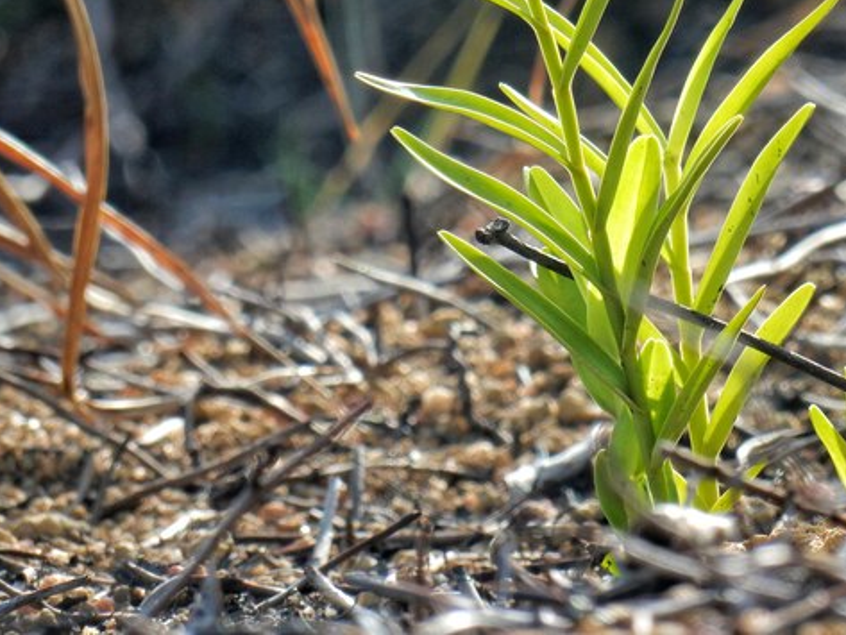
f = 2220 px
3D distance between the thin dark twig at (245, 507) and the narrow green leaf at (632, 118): 8.5 cm
